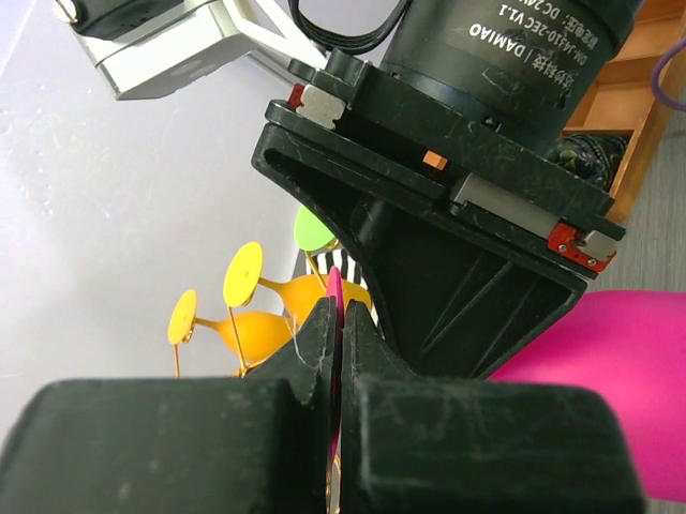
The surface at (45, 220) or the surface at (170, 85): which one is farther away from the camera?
The more distant is the surface at (45, 220).
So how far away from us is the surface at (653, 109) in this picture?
About 42.8 centimeters from the camera.
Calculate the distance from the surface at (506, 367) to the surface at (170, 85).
About 15.1 centimeters, straight-line.
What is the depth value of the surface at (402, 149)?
11.0 centimeters.
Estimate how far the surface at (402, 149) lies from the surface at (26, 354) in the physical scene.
Roughly 75.8 centimeters in a straight line.
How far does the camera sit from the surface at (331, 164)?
10.4 centimeters.
